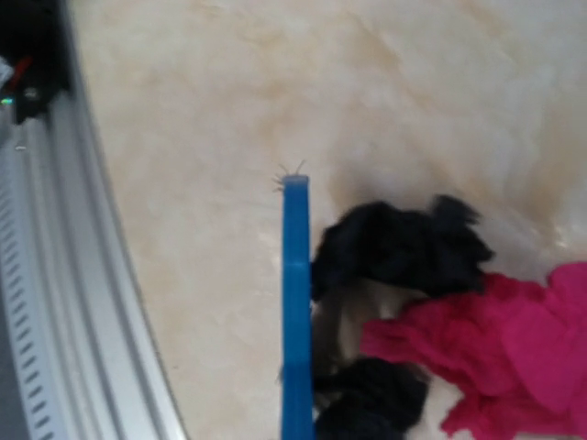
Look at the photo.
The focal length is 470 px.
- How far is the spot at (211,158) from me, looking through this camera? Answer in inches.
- Roughly 10.6 in from the viewpoint.
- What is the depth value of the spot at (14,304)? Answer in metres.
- Somewhere near 0.316 m.
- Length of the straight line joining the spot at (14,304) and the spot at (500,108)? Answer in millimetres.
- It comes to 343 mm.
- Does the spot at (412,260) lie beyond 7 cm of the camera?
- yes
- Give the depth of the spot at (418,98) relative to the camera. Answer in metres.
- I'd estimate 0.218 m.
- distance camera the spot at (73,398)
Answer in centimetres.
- Looks like 26.9 cm.
